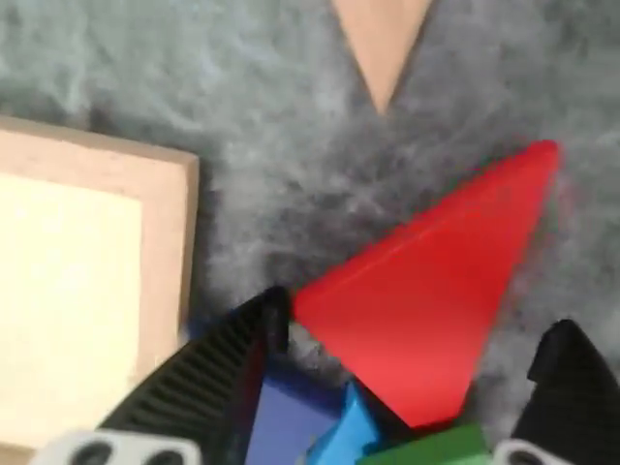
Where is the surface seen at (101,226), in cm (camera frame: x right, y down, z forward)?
(-4.8, 0.0, 10.4)

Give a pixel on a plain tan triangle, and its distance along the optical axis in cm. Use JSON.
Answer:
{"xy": [380, 40], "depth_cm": 8.4}

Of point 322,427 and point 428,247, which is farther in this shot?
point 322,427

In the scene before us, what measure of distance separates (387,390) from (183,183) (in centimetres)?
7.6

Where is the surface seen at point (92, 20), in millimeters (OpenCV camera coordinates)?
(-42, -41, 88)

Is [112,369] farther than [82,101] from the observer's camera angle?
Yes

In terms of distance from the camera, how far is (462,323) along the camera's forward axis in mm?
107

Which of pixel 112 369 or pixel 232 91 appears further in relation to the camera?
pixel 112 369

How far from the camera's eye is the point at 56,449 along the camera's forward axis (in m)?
0.07

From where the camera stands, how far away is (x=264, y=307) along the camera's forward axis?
108 mm

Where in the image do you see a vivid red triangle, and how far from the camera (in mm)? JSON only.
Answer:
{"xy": [436, 292], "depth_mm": 104}

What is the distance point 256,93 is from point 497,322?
0.275ft

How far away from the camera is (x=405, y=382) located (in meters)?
0.12

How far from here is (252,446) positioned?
5.02 inches

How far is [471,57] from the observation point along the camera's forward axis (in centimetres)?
8.9

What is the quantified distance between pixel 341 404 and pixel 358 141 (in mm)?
75

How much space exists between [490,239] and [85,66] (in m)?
0.09

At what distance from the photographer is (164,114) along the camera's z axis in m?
0.10

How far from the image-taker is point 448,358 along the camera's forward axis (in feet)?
0.37
